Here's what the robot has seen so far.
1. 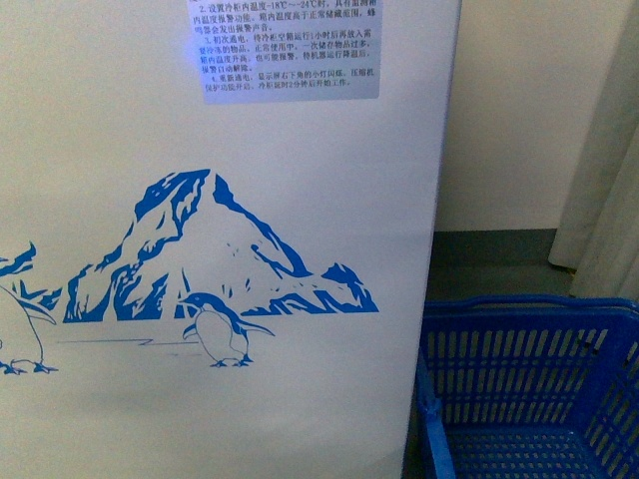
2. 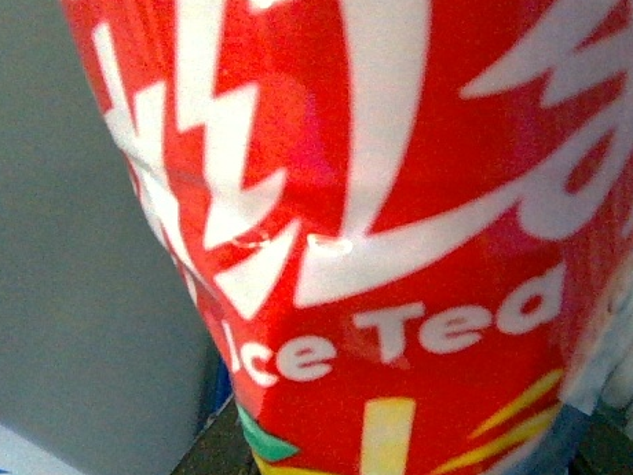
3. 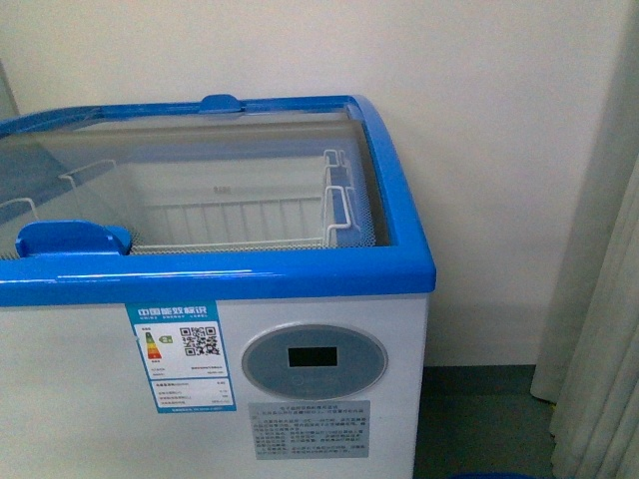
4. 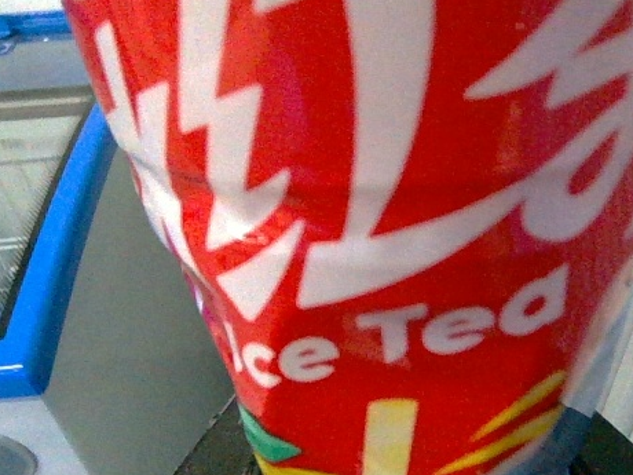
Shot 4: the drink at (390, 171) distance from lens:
1.9 inches
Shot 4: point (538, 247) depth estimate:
2.1 inches
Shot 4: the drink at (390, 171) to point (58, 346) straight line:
14.8 inches
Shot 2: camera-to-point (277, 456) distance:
2.6 inches
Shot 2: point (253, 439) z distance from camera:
2.7 inches
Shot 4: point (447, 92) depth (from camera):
1.8 inches
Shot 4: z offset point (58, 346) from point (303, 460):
12.1 inches
